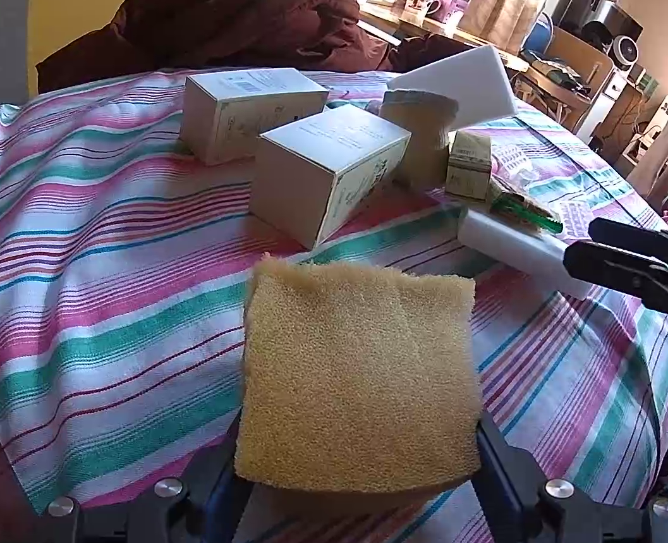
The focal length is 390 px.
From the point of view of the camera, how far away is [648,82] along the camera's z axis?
1.844 m

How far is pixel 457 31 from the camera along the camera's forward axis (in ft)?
3.878

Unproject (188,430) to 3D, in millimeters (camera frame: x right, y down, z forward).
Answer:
(-55, 57, 128)

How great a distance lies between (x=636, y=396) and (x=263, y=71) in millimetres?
362

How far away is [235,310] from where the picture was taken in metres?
0.174

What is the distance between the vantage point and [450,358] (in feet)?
0.351

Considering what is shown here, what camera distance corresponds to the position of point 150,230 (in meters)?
0.195

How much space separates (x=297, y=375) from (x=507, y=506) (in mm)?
60

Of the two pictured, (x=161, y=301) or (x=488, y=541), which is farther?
(x=161, y=301)

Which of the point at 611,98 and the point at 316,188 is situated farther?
the point at 611,98

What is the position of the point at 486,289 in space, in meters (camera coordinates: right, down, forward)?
(0.096, 0.010, 0.230)

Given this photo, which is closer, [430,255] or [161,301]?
[161,301]

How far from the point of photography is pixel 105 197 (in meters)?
0.199

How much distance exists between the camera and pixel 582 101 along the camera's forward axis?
1.470m

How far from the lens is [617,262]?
145mm

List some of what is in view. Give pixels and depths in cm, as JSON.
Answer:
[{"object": "striped tablecloth", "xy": [105, 270], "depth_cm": 16.7}]

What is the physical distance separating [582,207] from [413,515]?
12.14 inches

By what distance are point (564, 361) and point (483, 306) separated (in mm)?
62
